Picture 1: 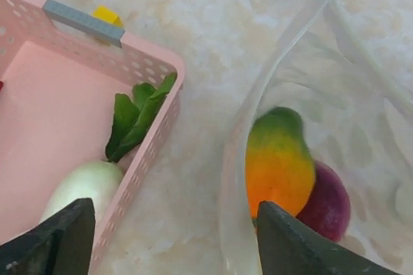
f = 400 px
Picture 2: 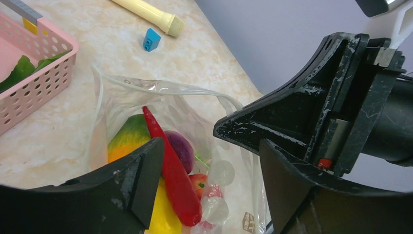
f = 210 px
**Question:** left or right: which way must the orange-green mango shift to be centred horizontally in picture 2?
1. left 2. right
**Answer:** 2. right

